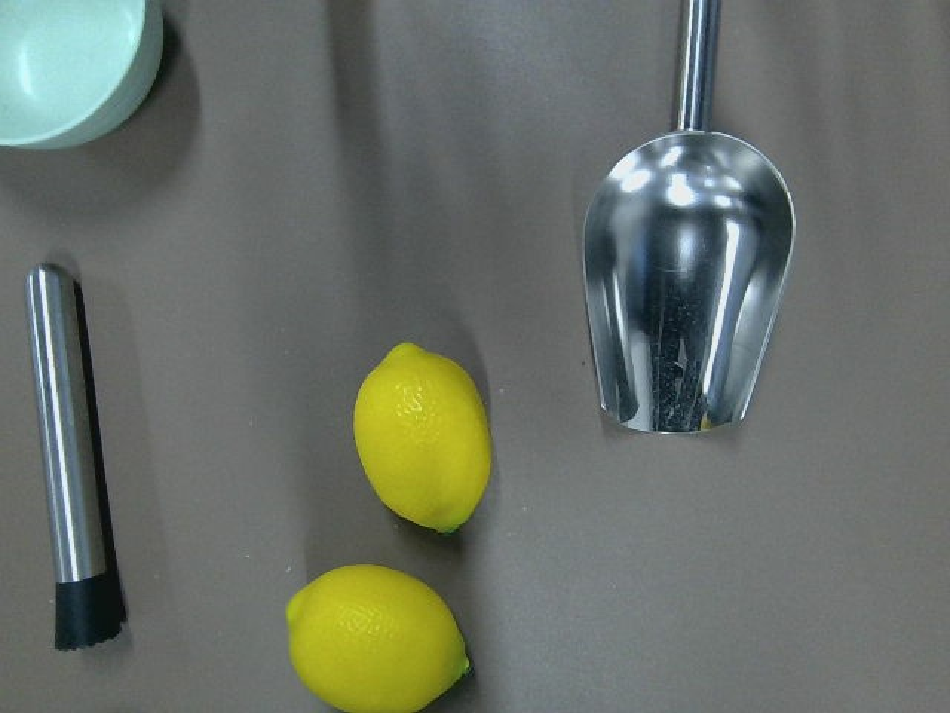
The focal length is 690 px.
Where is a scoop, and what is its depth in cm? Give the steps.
Location: (690, 219)
Endpoints: (587, 216), (793, 216)
Span in pixels = 793 − 587 = 206 px
Physical span ≈ 9.4 cm
Depth = focal length × physical span / span in pixels = 690 × 9.4 / 206 = 31.5 cm
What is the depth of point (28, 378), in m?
0.393
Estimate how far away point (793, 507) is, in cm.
35.2
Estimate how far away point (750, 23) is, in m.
0.355
